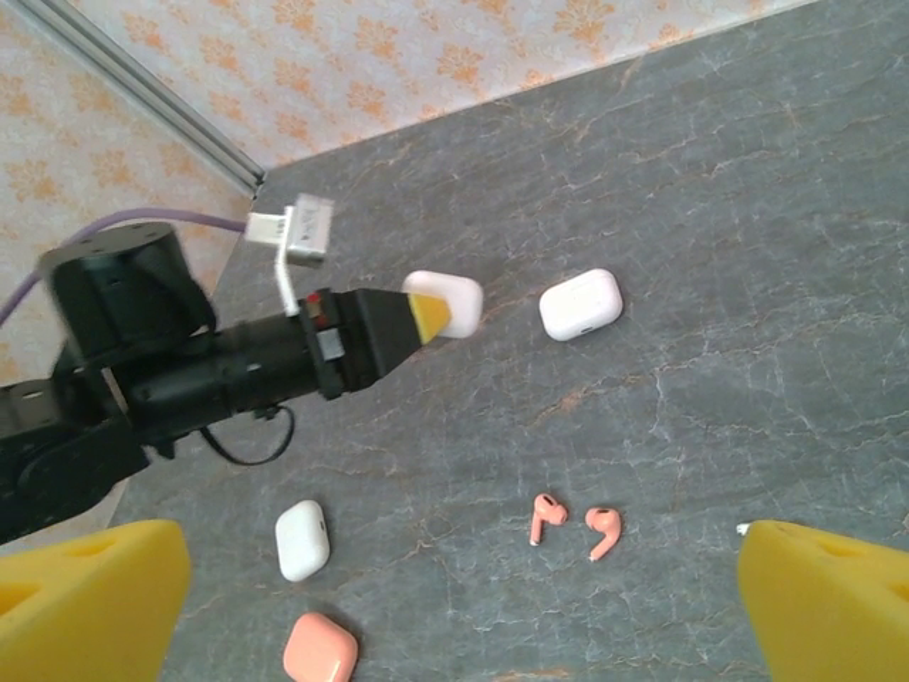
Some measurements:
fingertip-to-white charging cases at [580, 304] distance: 32.4 centimetres
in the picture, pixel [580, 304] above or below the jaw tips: above
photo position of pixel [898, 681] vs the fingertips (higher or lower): lower
